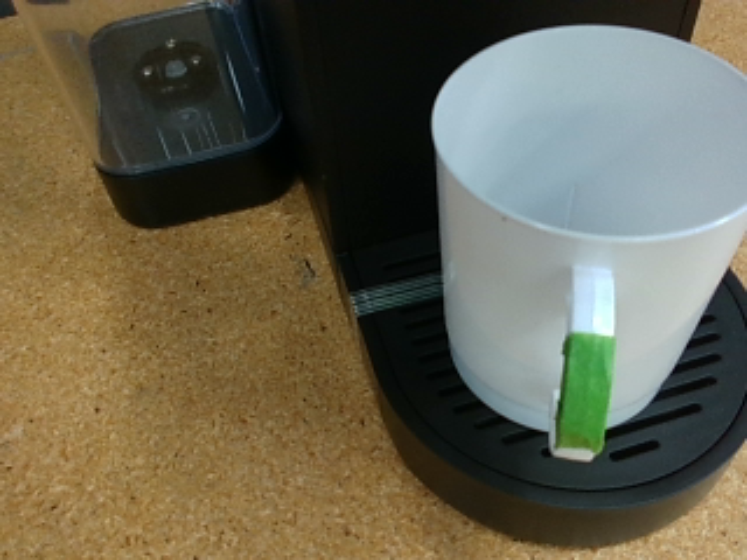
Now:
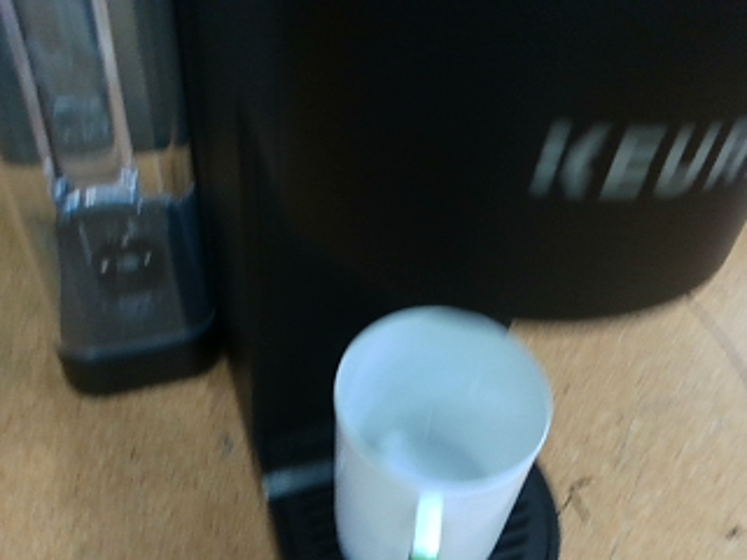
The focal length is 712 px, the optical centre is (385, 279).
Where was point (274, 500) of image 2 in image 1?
[367, 317]
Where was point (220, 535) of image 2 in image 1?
[305, 368]
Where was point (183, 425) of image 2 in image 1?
[255, 252]
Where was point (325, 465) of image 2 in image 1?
[430, 276]
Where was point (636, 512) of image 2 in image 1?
out of view
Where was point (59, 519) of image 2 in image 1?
[114, 354]
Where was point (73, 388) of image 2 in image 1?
[126, 220]
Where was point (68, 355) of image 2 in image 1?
[113, 169]
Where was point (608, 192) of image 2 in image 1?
out of view
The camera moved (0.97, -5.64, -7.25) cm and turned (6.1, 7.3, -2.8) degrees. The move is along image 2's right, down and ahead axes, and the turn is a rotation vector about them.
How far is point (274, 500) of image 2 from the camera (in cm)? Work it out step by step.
In image 1: (367, 317)
Lens distortion: small
Corrected for the turn = (367, 317) rotated by (-6.1, -7.3, 2.8) degrees = (271, 392)
Parallax in y = 392 - 500 = -108 px
Pixels from centre = 392 - 279 = 113 px
Depth = (focal length × move down - pixels from centre × move ahead) / parallax = (712 × (-5.64) - 113 × (-7.25)) / (-108) = (-4015.68 - (-819.25)) / (-108) = -3196.43 / (-108) = 29.6 cm
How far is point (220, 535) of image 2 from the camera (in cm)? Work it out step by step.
In image 1: (305, 368)
Lens distortion: small
Corrected for the turn = (305, 368) rotated by (-6.1, -7.3, 2.8) degrees = (202, 443)
Parallax in y = 443 - 535 = -92 px
Pixels from centre = 443 - 279 = 164 px
Depth = (focal length × move down - pixels from centre × move ahead) / parallax = (712 × (-5.64) - 164 × (-7.25)) / (-92) = (-4015.68 - (-1189)) / (-92) = -2826.68 / (-92) = 30.7 cm
